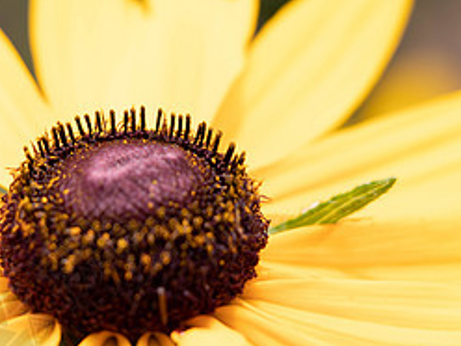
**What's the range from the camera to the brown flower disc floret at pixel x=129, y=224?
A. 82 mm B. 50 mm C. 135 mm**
A.

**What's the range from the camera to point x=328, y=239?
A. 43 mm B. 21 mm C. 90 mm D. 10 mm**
C.

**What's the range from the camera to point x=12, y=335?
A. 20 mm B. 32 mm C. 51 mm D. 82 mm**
D.

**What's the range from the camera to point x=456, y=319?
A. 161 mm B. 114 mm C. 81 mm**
C.

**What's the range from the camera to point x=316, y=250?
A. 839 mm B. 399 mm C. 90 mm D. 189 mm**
C.

